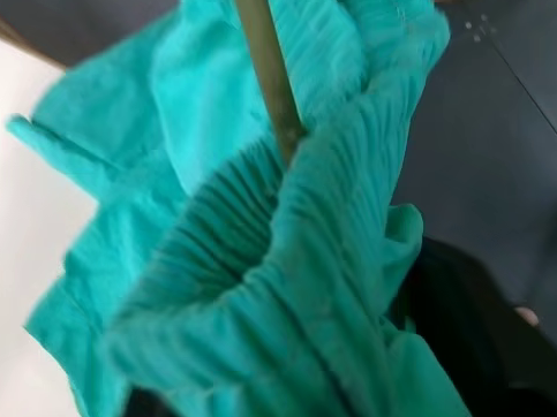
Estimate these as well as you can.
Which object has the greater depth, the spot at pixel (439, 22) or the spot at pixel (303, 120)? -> spot at pixel (439, 22)
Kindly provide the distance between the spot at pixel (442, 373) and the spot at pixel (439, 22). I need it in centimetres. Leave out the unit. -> 7.4
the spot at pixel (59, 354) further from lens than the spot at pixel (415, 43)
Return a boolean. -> true
